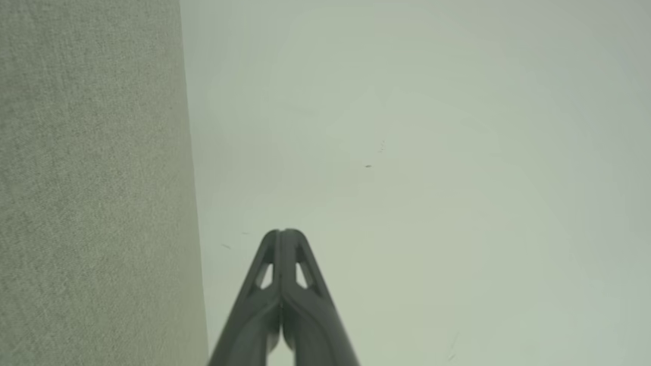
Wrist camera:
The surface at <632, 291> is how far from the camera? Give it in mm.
Approx. 643 millimeters

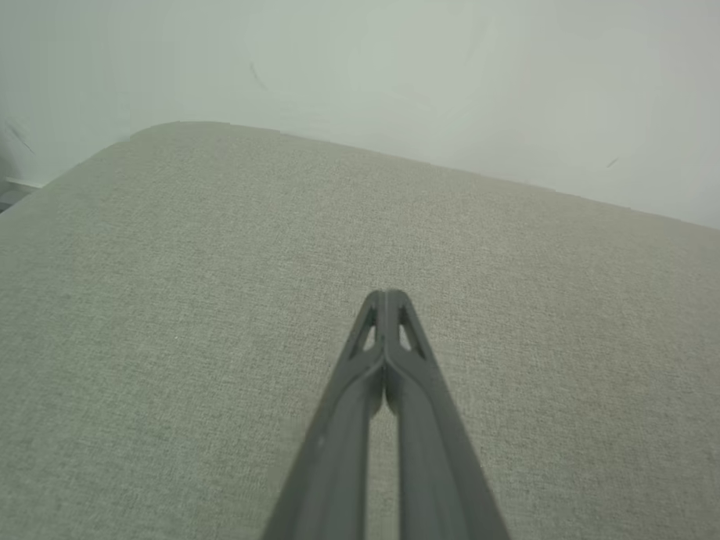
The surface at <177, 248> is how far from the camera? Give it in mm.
Approx. 256 millimeters

